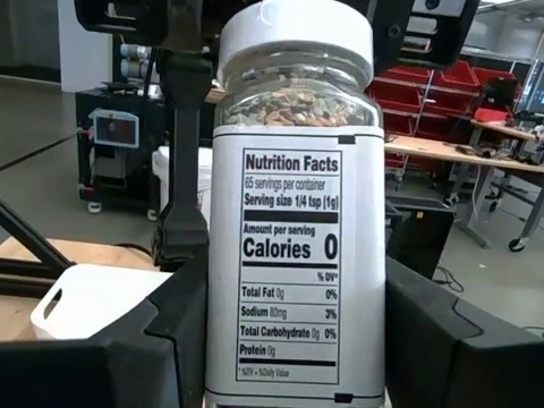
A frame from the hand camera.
checking depth order, pixel (x=103, y=138) or pixel (x=478, y=194) nearer the camera?
[a] pixel (x=103, y=138)
[b] pixel (x=478, y=194)
-> [a]
How far from pixel (x=16, y=31) is pixel (x=11, y=43)?
[a] 0.29 m
[b] 0.18 m
-> [b]
Is pixel (x=28, y=205) more in the foreground than pixel (x=11, y=43)?
[a] Yes
[b] No
-> [a]
From the camera, how far is pixel (x=57, y=112)?
[a] 5.08 m
[b] 2.55 m
-> [a]
If you measured from the camera, would pixel (x=16, y=31) or pixel (x=90, y=266) be closer?
[a] pixel (x=16, y=31)
[b] pixel (x=90, y=266)
-> [b]
